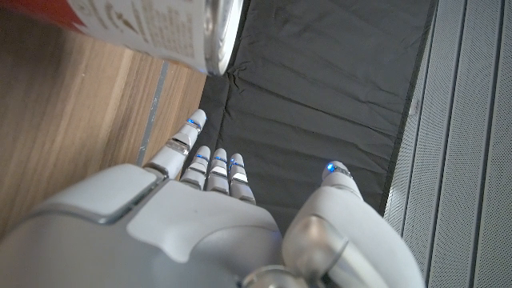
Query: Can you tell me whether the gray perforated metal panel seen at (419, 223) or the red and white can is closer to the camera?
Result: The red and white can
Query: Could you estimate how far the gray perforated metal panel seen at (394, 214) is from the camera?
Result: About 144.6 centimetres
